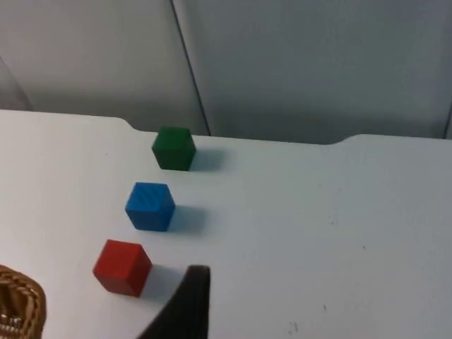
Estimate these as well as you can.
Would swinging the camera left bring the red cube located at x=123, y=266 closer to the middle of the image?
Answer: yes
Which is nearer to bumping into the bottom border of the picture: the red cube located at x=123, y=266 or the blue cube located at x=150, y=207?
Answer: the red cube
